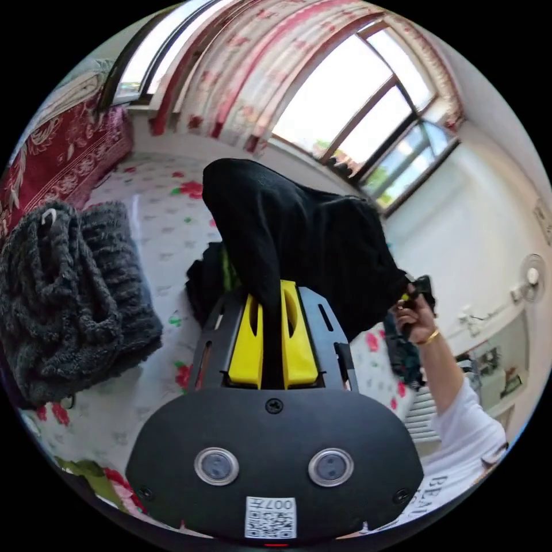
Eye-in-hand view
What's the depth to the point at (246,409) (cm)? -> 4.5
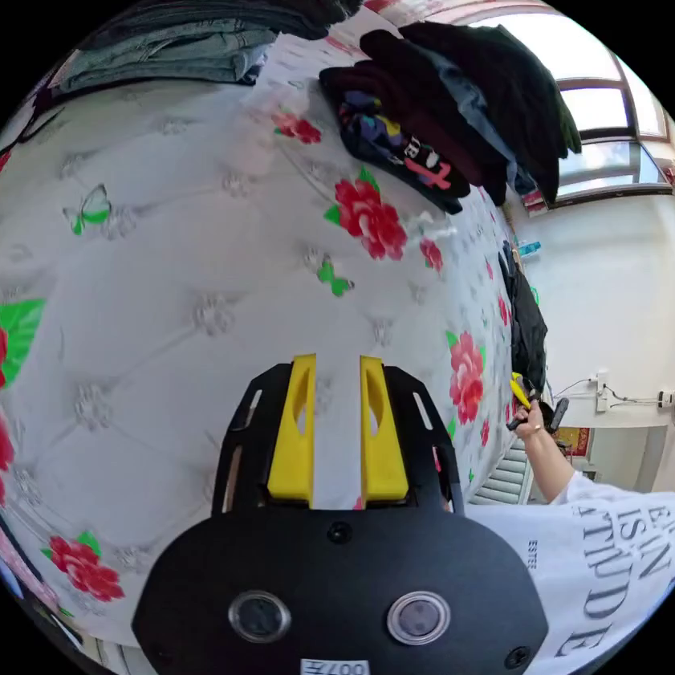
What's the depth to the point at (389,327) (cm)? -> 34.8
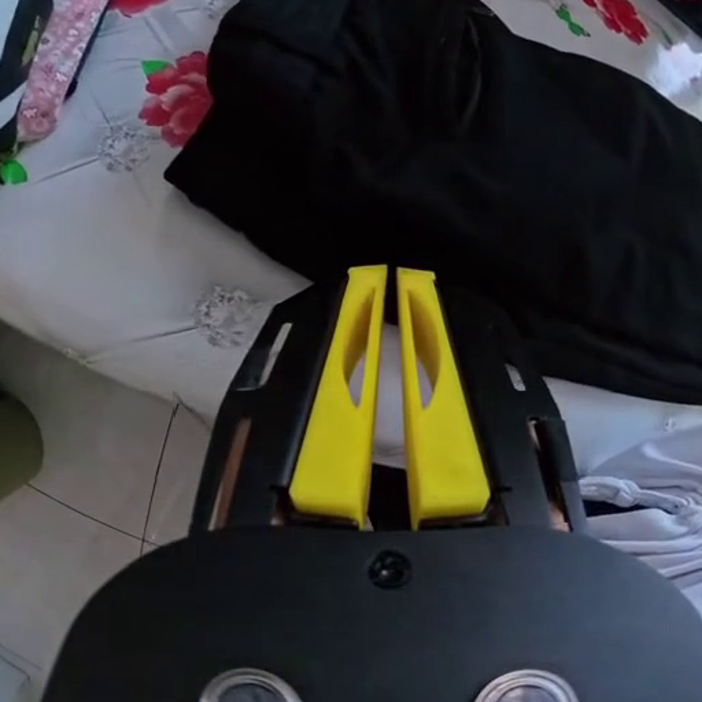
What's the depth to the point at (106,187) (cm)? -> 22.8
